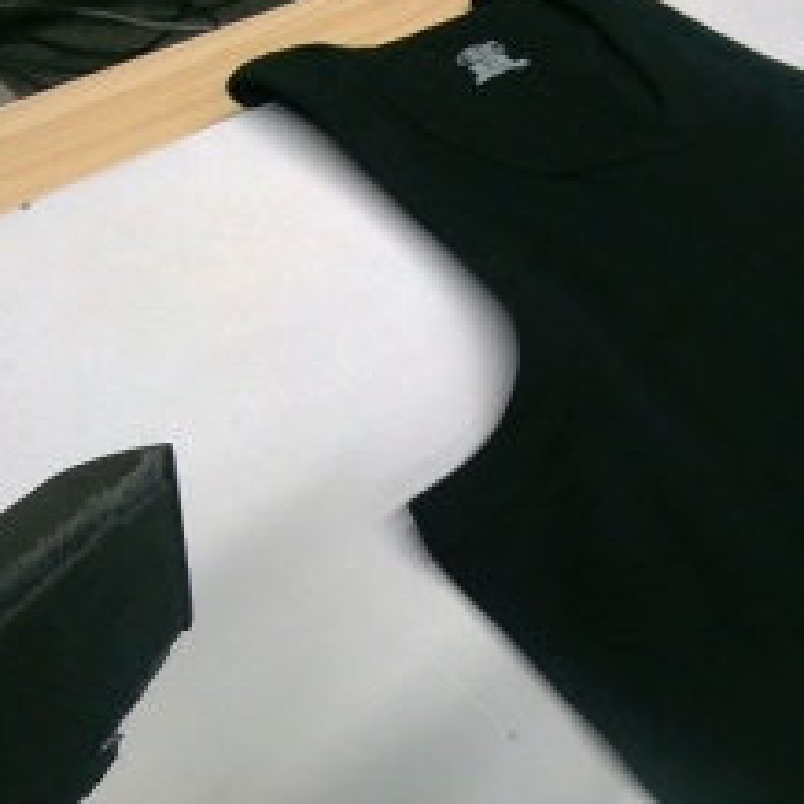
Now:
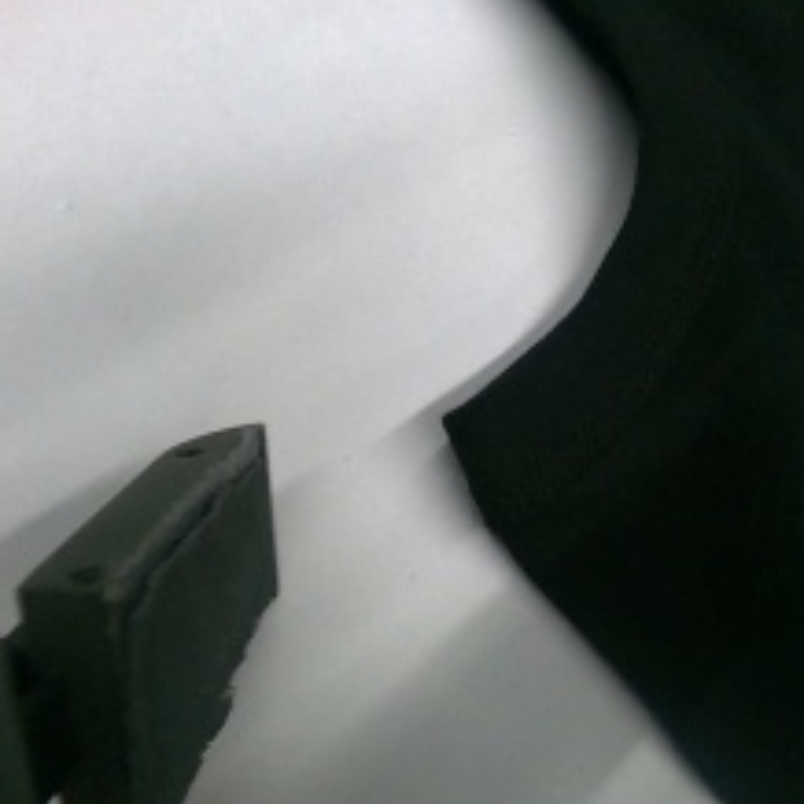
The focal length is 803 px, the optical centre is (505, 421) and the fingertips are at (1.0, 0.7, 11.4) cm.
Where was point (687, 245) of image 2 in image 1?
[548, 405]
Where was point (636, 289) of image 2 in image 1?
[518, 431]
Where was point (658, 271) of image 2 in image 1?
[531, 421]
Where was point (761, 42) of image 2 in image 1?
[605, 282]
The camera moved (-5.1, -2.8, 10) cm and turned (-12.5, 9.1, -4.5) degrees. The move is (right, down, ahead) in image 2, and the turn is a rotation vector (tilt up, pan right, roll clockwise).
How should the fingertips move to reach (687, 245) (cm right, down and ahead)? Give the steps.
Same point in image 1: (548, 405)
Lens distortion: small
Corrected for the turn = (548, 405) rotated by (12.5, -9.1, 4.5) degrees = (427, 224)
Parallax in x = 427 − 687 = -260 px
Pixels from centre = 427 − 505 = -78 px
Depth = (focal length × move right − pixels from centre × move ahead) ÷ parallax = (803 × (-5.1) − (-78) × 10) ÷ (-260) = (-4095.3 − (-780)) ÷ (-260) = -3315.3 ÷ (-260) = 12.8 cm
Right of the camera = (x − centre x) × depth ÷ focal length = (687 − 505) × 12.8 ÷ 803 = 2.9 cm
Down from the camera = (y − centre y) × depth ÷ focal length = (245 − 421) × 12.8 ÷ 803 = -2.8 cm
Offset = (right, down, depth) − fingertips = (2.9, -2.8, 12.8) − (1.0, 0.7, 11.4) = (1.9, -3.5, 1.4) cm
Between the fingers? no
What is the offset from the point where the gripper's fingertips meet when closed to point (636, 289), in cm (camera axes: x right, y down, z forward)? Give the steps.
Same point in image 1: (518, 431)
Lens distortion: small
Corrected for the turn = (518, 431) rotated by (12.5, -9.1, 4.5) degrees = (394, 248)
Parallax in x = 394 − 636 = -242 px
Pixels from centre = 394 − 505 = -111 px
Depth = (focal length × move right − pixels from centre × move ahead) ÷ parallax = (803 × (-5.1) − (-111) × 10) ÷ (-242) = (-4095.3 − (-1110)) ÷ (-242) = -2985.3 ÷ (-242) = 12.3 cm
Right of the camera = (x − centre x) × depth ÷ focal length = (636 − 505) × 12.3 ÷ 803 = 2.0 cm
Down from the camera = (y − centre y) × depth ÷ focal length = (289 − 421) × 12.3 ÷ 803 = -2.0 cm
Offset = (right, down, depth) − fingertips = (2.0, -2.0, 12.3) − (1.0, 0.7, 11.4) = (1.0, -2.7, 0.9) cm
Between the fingers? no
